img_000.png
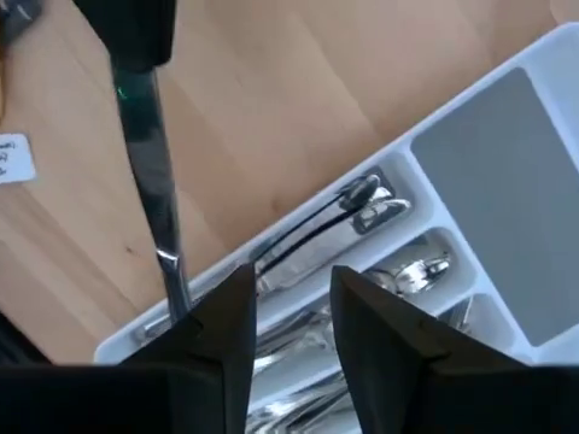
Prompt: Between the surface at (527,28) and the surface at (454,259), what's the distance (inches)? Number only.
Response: 6.6

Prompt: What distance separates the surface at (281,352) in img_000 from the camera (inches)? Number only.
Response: 12.0

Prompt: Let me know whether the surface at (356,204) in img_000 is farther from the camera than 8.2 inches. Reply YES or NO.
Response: YES

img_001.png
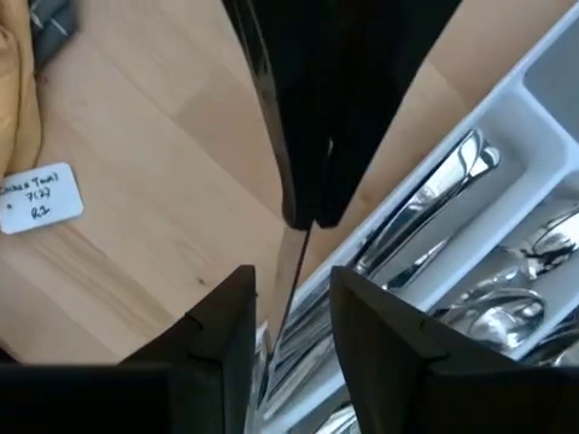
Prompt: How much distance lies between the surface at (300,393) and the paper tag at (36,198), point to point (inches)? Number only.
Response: 8.1

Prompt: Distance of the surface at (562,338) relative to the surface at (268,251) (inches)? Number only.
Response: 7.1

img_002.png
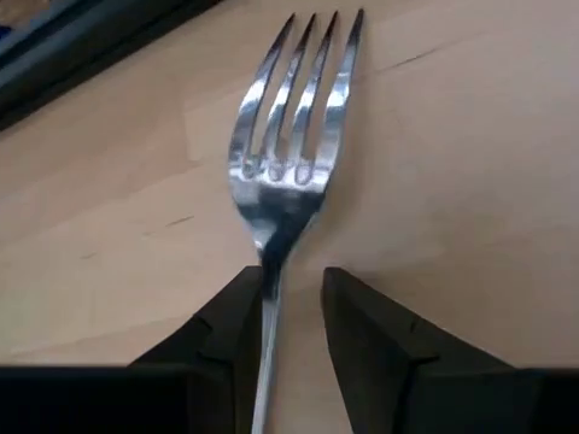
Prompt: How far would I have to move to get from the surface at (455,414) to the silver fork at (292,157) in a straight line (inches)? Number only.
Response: 3.0

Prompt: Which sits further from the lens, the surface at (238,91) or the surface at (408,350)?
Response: surface at (238,91)

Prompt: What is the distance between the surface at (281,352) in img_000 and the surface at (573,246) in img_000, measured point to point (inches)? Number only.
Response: 9.6

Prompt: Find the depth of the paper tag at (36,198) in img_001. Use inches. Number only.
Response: 9.3

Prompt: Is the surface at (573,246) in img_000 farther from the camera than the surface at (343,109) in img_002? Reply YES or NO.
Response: YES

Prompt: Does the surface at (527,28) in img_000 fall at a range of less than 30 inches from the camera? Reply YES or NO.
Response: YES

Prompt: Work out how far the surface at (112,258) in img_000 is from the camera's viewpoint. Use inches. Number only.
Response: 11.8

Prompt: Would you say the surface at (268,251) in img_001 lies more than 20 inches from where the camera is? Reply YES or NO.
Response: NO

